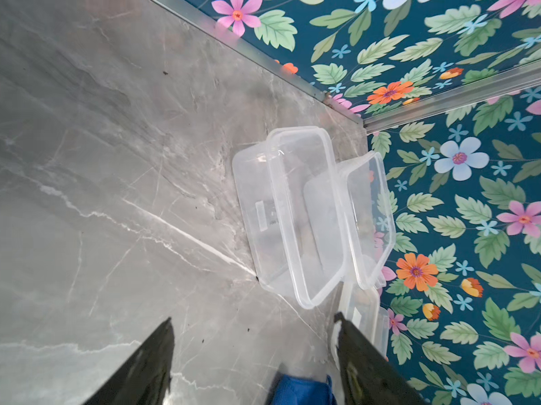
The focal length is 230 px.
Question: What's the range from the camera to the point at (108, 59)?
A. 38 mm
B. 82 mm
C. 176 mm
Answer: C. 176 mm

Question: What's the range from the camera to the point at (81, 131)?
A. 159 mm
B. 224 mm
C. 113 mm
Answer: A. 159 mm

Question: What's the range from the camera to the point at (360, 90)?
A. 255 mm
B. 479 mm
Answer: B. 479 mm

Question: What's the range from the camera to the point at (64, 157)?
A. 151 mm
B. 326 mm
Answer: A. 151 mm

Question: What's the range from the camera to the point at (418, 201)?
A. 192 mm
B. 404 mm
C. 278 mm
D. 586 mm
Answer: D. 586 mm

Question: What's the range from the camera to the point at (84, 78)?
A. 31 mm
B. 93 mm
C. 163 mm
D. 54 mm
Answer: C. 163 mm

